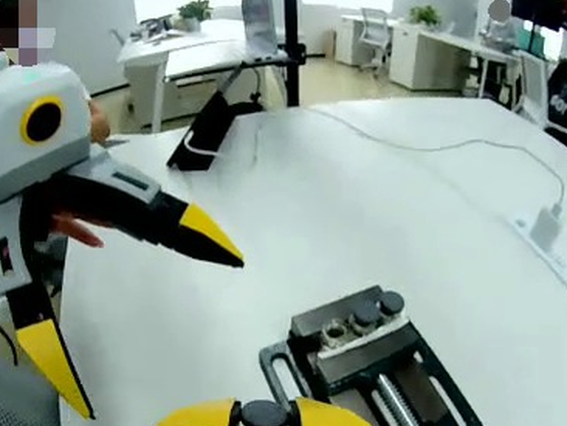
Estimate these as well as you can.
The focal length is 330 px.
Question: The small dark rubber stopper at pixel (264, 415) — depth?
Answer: Around 0.105 m.

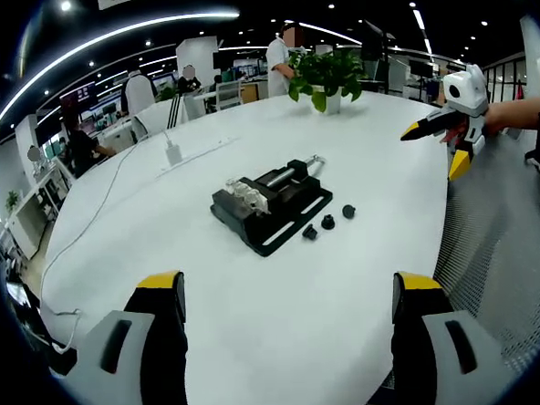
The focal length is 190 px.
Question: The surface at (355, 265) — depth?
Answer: Around 0.193 m.

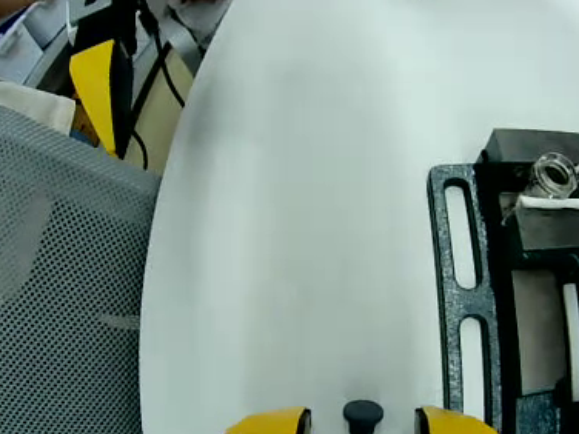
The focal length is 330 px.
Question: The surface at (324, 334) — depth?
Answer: Around 0.152 m.

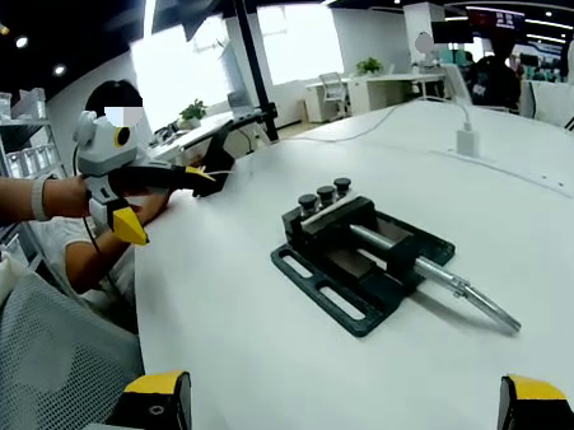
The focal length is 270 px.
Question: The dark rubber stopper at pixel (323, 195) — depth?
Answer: Around 0.270 m.

